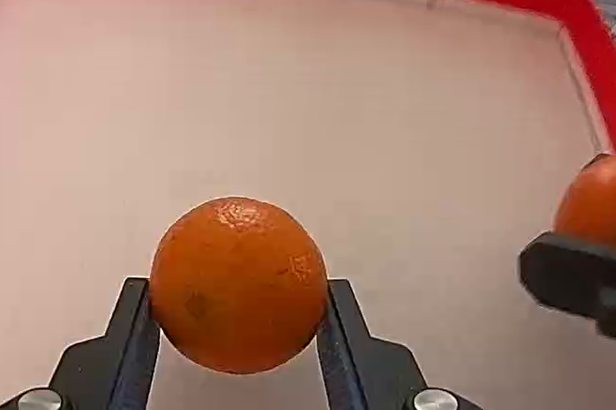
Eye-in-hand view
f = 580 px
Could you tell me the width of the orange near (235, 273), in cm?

3.2 cm

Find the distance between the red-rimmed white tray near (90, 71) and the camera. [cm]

19.2 cm

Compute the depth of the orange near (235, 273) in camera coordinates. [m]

0.095 m

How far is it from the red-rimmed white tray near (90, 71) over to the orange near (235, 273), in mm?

119 mm

